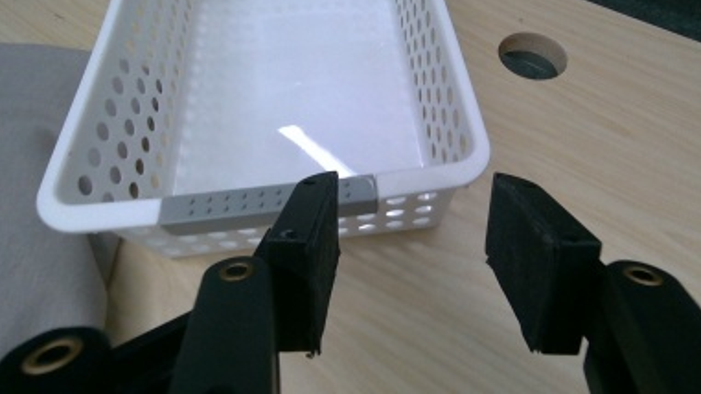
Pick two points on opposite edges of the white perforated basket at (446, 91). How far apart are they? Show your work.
Physical size ≈ 18.0 cm
Edge pixels: (72, 104), (477, 104)
Size in pixels = 477 - 72 = 405 px
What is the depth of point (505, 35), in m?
0.30
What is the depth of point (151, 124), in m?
0.23
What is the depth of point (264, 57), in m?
0.29
